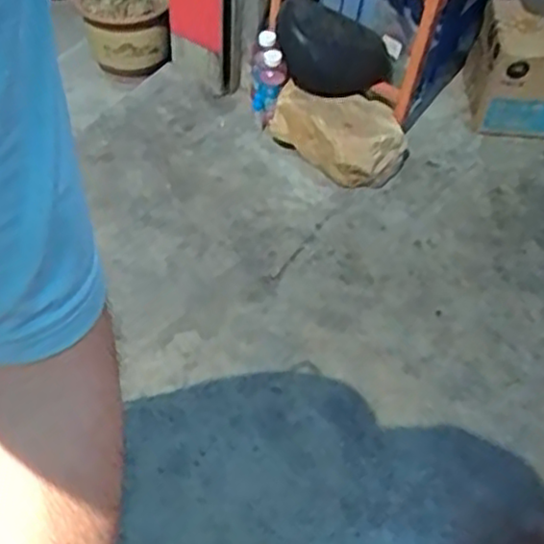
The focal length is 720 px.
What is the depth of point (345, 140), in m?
1.69
